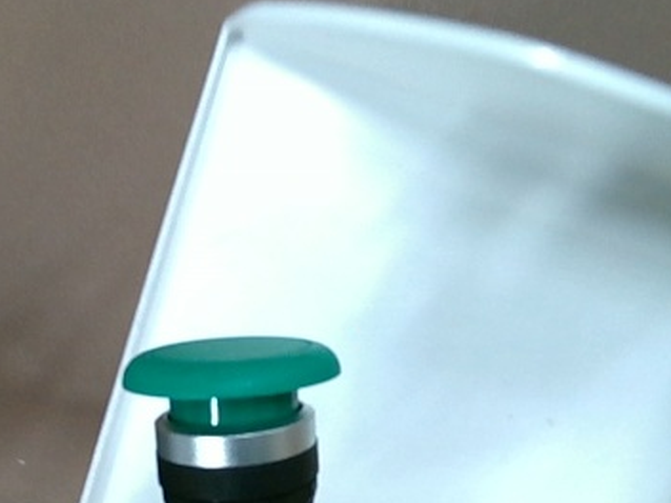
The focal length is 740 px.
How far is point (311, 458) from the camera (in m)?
0.13
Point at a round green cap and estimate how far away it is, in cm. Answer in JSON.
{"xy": [233, 385], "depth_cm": 12.2}
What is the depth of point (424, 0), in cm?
29.3
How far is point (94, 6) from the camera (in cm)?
29.7
